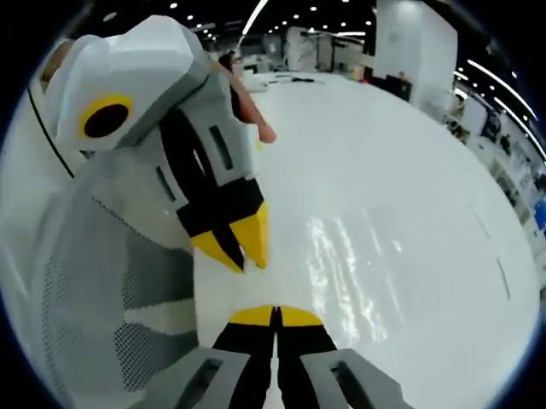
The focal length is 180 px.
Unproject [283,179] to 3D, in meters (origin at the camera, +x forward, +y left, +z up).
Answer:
(0.284, -0.016, 0.060)

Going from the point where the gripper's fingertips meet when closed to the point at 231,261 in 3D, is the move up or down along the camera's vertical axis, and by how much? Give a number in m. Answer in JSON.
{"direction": "up", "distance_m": 0.020}

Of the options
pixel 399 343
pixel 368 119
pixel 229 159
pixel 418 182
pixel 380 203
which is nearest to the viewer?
pixel 229 159

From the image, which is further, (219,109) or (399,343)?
(399,343)

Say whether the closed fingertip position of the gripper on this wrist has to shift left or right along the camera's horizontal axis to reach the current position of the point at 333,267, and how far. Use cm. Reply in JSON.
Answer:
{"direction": "right", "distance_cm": 5.7}

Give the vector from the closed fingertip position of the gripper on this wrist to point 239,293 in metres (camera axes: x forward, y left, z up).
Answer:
(0.051, 0.048, -0.027)

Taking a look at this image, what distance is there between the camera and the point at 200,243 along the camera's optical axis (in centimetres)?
13.2

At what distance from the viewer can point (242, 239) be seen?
4.92 inches

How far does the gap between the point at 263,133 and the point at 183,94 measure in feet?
0.207

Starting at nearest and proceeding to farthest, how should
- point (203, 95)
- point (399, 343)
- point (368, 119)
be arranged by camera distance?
1. point (203, 95)
2. point (399, 343)
3. point (368, 119)

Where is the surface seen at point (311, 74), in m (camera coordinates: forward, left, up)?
(1.116, -0.312, 1.174)

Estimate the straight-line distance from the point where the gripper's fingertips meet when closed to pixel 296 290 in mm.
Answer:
57

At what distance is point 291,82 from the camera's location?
0.834 m

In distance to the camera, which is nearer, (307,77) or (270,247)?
(270,247)

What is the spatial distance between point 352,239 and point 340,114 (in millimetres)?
453

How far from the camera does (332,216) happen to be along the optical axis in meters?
0.236

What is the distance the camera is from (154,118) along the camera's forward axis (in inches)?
3.03

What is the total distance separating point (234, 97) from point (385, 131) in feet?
1.671

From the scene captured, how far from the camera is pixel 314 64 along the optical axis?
3232 millimetres

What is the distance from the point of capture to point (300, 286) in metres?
0.181

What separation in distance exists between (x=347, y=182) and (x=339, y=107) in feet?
1.396

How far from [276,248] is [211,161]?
138 millimetres

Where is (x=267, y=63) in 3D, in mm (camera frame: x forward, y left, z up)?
(3255, 158, 3810)

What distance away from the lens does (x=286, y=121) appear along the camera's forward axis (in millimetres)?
429

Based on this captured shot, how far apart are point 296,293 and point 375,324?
0.321ft

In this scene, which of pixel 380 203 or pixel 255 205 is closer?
pixel 255 205

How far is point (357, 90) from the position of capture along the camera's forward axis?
30.55 inches
